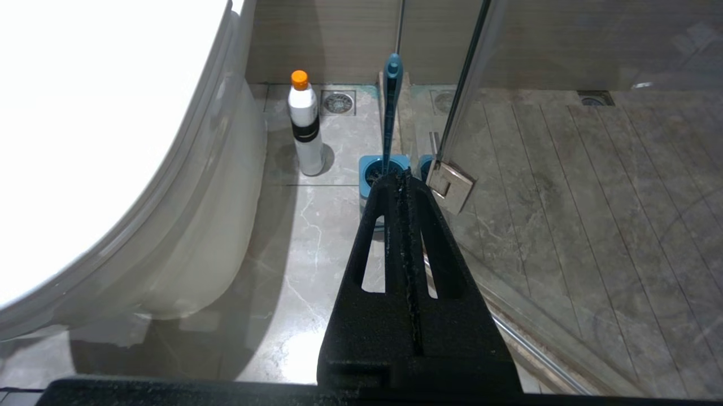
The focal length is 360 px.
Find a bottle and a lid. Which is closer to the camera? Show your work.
Bottle: pixel (302, 97), depth ≈ 66.6 cm
Lid: pixel (101, 72), depth ≈ 44.1 cm
Compare the depths: 44.1 < 66.6
Closer: lid
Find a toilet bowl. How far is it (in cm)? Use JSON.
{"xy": [134, 127], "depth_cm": 38.7}
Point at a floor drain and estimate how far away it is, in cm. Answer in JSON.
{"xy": [337, 102], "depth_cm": 93.4}
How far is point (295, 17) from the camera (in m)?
0.815
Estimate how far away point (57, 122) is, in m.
0.401
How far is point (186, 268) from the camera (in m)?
0.579
